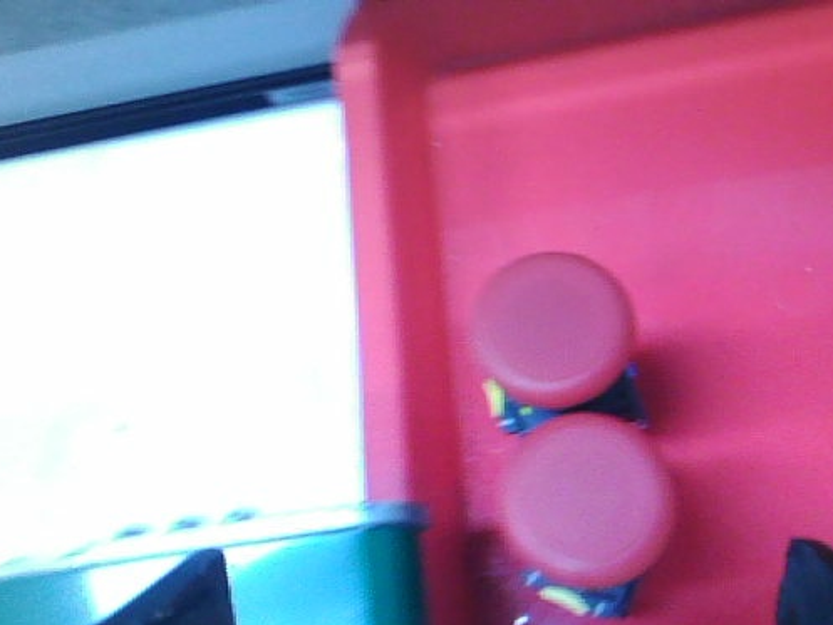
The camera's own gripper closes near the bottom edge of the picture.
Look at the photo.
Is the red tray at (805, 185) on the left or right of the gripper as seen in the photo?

right

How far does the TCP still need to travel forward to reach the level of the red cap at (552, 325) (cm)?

8.0

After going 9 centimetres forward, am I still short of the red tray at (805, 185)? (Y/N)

Y

